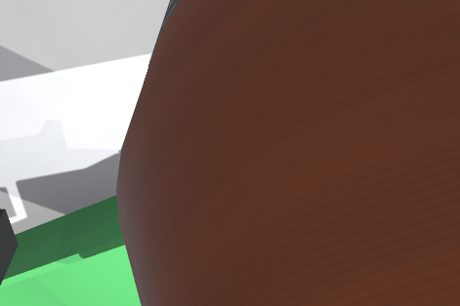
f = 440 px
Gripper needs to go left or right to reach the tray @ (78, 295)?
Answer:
left
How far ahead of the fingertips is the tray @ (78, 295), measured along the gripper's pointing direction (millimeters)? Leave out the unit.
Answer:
56
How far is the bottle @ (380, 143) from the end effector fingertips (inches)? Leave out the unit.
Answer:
4.1
